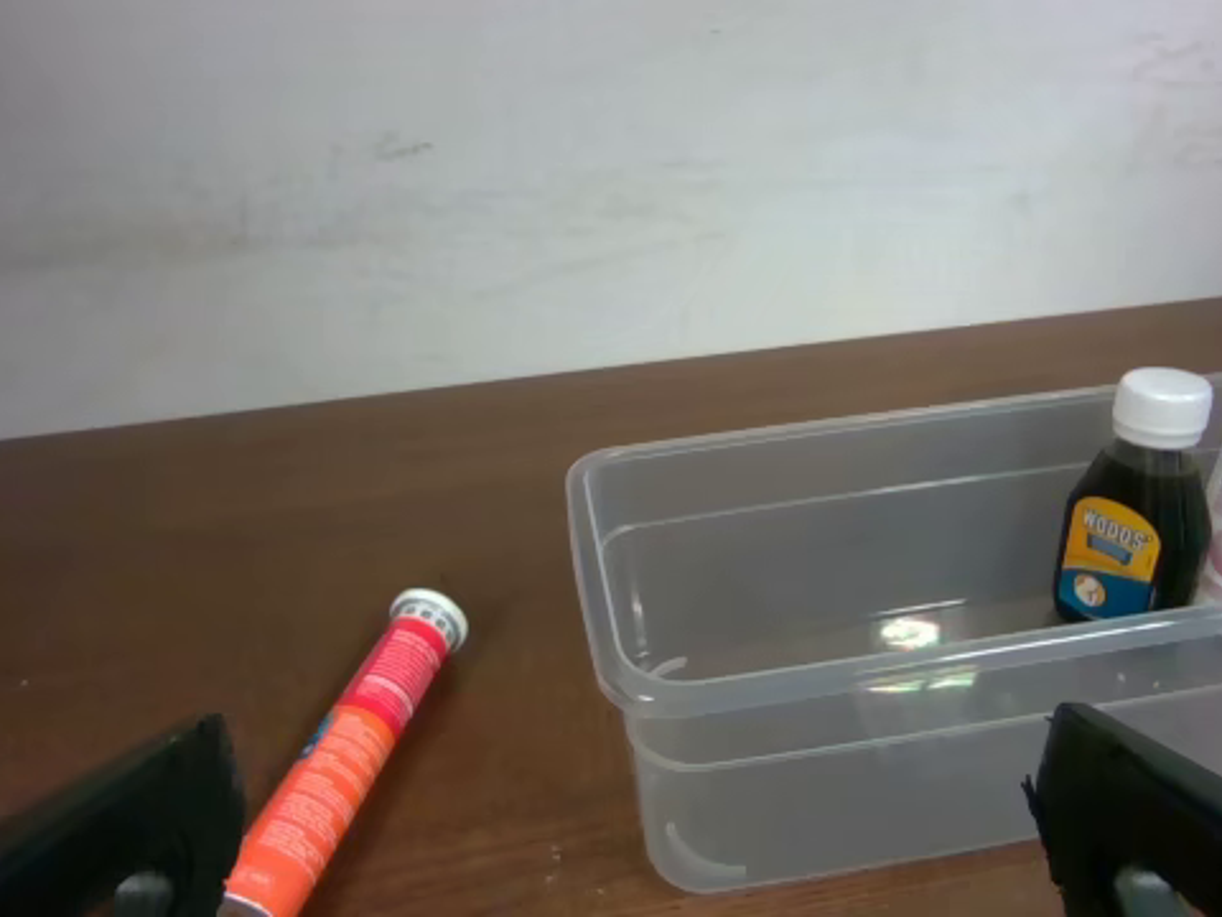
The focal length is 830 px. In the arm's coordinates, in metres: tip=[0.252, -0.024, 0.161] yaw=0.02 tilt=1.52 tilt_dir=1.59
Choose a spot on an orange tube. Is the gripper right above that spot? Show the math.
Orange tube: at (291, 841)
Going straight down, the gripper lands: below the picture
Gap right in the picture: about -0.119 m
Gap up in the picture: about 0.101 m
Picture right, in the arm's axes = (cos(yaw), sin(yaw)) = (cos(0.02), sin(0.02)) = (1.000, 0.020)
Picture up, in the arm's axes = (-sin(yaw), cos(yaw)) = (-0.020, 1.000)
Move = gap right * picture right + gap up * picture up = -0.119 * (1.000, 0.020) + 0.101 * (-0.020, 1.000) = (-0.121, 0.099) m
New position = tip + move = (0.252, -0.024) + (-0.121, 0.099) = (0.131, 0.075) m
Distance to move = sqrt((-0.121)^2 + 0.099^2) = 0.156 m
Lined up (within 0.02 m)? 0.156 >= 0.02, so no
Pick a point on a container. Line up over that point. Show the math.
Container: at (777, 640)
Going straight down, the gripper lands: below the picture
Gap right in the picture: about 0.050 m
Gap up in the picture: about 0.213 m
Picture right, in the arm's axes = (cos(yaw), sin(yaw)) = (cos(0.02), sin(0.02)) = (1.000, 0.020)
Picture up, in the arm's axes = (-sin(yaw), cos(yaw)) = (-0.020, 1.000)
Move = gap right * picture right + gap up * picture up = 0.050 * (1.000, 0.020) + 0.213 * (-0.020, 1.000) = (0.046, 0.214) m
New position = tip + move = (0.252, -0.024) + (0.046, 0.214) = (0.298, 0.190) m
Distance to move = sqrt(0.046^2 + 0.214^2) = 0.219 m
Lined up already (within 0.02 m)? 0.219 >= 0.02, so no
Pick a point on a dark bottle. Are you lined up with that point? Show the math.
Dark bottle: at (1134, 546)
Going straight down, the gripper lands: below the picture
Gap right in the picture: about 0.184 m
Gap up in the picture: about 0.195 m
Picture right, in the arm's axes = (cos(yaw), sin(yaw)) = (cos(0.02), sin(0.02)) = (1.000, 0.020)
Picture up, in the arm's axes = (-sin(yaw), cos(yaw)) = (-0.020, 1.000)
Move = gap right * picture right + gap up * picture up = 0.184 * (1.000, 0.020) + 0.195 * (-0.020, 1.000) = (0.180, 0.199) m
New position = tip + move = (0.252, -0.024) + (0.180, 0.199) = (0.432, 0.175) m
Distance to move = sqrt(0.180^2 + 0.199^2) = 0.268 m
Lined up (within 0.02 m)? 0.268 >= 0.02, so no
